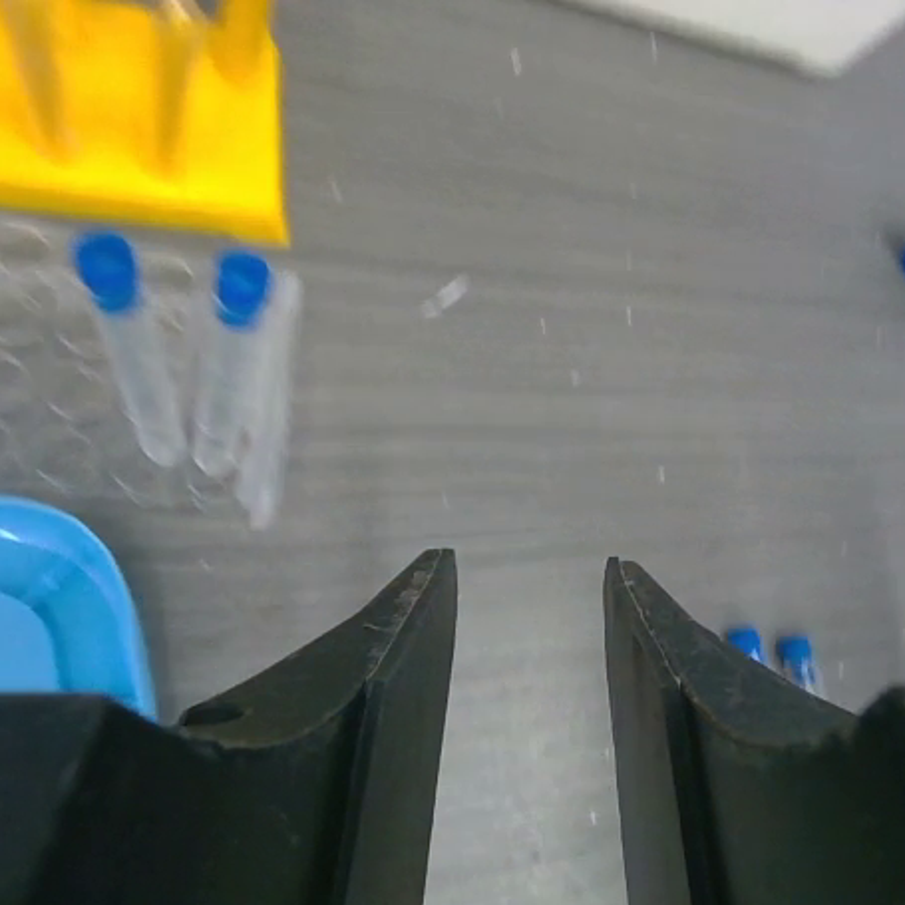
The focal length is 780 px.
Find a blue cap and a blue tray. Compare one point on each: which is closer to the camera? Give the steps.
Blue cap: at (243, 283), depth ≈ 19.2 cm
Blue tray: at (16, 605), depth ≈ 21.6 cm
Compare the depths: 19.2 < 21.6
Closer: blue cap
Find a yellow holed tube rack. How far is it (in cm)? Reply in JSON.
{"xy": [102, 110], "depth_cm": 24.9}
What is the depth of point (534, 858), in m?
0.27
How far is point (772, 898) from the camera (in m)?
0.06
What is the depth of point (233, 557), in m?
0.25
